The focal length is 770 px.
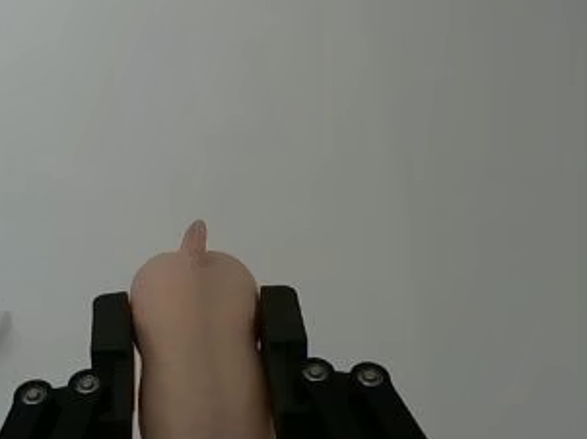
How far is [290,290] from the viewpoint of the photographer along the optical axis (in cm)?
16.7

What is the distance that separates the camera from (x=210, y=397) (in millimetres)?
152

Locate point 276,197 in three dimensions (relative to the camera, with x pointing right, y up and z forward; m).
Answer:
(-0.006, 0.008, 0.269)

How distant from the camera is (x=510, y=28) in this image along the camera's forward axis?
0.327 meters

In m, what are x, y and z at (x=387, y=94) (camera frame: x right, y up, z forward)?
(0.036, 0.049, 0.300)

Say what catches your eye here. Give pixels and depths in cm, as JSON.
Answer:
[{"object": "pink pig", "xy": [197, 387], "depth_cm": 15.2}]

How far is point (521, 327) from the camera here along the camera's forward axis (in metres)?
0.251

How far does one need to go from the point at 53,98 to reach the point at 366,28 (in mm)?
132

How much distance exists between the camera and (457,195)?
276 millimetres

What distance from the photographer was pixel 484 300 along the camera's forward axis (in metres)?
0.255

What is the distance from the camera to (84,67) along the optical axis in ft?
0.960

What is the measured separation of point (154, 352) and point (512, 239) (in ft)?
0.497

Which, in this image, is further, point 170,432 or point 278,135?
point 278,135

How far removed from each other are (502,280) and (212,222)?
9.4cm

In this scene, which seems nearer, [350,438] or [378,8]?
[350,438]

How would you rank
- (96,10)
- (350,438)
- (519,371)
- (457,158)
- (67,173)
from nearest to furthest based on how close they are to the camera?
(350,438) < (519,371) < (67,173) < (457,158) < (96,10)

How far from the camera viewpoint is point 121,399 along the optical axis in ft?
0.483
